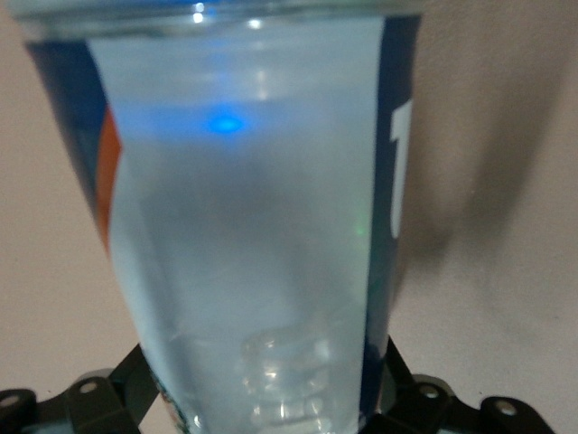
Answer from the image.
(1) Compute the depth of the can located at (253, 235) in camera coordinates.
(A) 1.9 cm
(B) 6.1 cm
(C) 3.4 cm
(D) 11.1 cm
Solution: (D) 11.1 cm
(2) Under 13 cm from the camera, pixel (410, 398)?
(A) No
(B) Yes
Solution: (B) Yes
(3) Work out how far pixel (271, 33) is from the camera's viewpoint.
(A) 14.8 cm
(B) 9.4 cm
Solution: (B) 9.4 cm
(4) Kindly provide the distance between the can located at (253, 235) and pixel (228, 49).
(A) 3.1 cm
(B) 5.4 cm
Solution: (B) 5.4 cm
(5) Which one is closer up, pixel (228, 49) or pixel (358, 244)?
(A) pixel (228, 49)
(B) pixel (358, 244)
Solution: (A) pixel (228, 49)
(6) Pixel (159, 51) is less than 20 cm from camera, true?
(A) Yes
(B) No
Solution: (A) Yes
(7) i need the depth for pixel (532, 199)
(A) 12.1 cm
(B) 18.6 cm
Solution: (A) 12.1 cm
